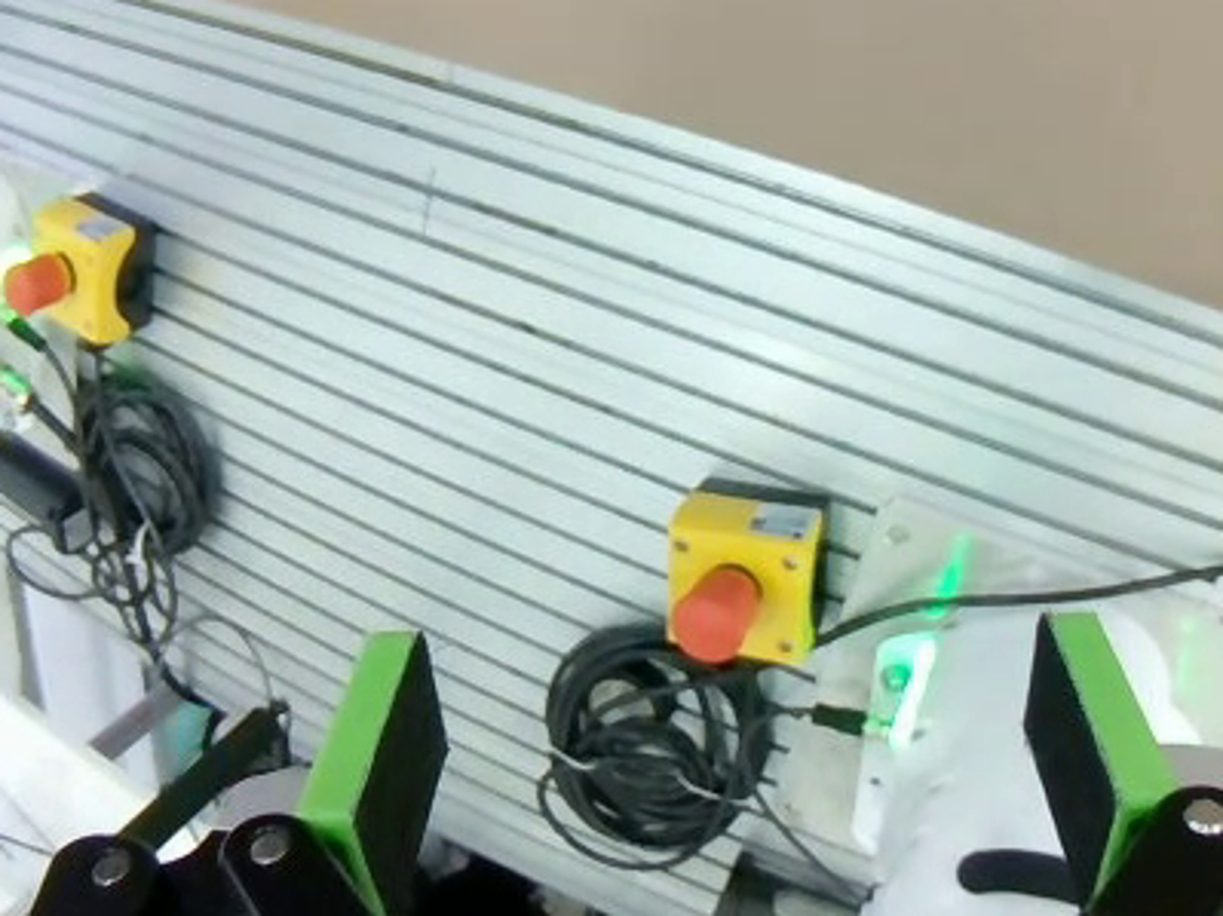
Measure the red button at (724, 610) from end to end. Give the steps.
Real span ≈ 4.7 cm
Opposite edges: (685, 651), (752, 583)
Apparent span = sqrt((752 - 685)^2 + (651 - 583)^2) = 95 px
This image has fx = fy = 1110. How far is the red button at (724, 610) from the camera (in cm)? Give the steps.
Distance = focal length * real span / apparent span = 1110 * 4.7 / 95 = 54.9 cm
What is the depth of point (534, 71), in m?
0.42
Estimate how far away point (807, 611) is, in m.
0.55
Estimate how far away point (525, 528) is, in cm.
66.7
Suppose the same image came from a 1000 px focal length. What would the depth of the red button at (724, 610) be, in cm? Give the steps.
Distance = focal length * real span / apparent span = 1000 * 4.7 / 95 = 49.5 cm
